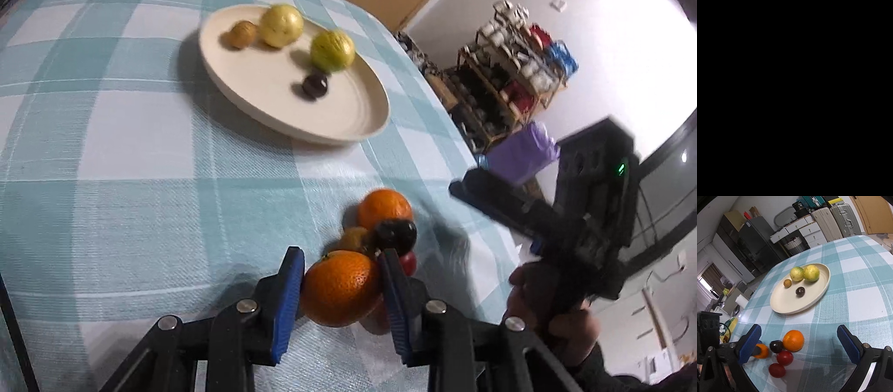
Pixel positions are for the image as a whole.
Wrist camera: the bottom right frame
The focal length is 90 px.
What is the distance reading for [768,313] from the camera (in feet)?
0.977

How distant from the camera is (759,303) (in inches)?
15.47

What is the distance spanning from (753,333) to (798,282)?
25.0cm

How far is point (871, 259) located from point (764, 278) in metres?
0.604

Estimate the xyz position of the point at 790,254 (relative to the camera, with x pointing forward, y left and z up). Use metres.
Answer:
(1.977, 0.114, 0.894)

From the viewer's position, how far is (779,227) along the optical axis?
68.81 inches

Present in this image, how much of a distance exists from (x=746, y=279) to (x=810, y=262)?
3.339 m

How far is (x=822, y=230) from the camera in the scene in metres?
1.253

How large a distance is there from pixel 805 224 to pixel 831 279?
154.6 cm

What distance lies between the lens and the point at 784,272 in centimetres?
47.8

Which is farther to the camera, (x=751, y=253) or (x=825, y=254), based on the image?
(x=751, y=253)

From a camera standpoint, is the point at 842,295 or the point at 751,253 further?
the point at 751,253

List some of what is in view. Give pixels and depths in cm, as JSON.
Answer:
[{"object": "held orange", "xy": [763, 351], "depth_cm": 15.7}]

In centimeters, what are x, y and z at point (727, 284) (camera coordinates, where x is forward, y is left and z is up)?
(331.1, 302.3, 49.1)

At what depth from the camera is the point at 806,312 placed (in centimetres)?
20.9

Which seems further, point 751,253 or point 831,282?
point 751,253

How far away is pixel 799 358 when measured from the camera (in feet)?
0.459

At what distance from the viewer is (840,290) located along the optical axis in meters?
0.196
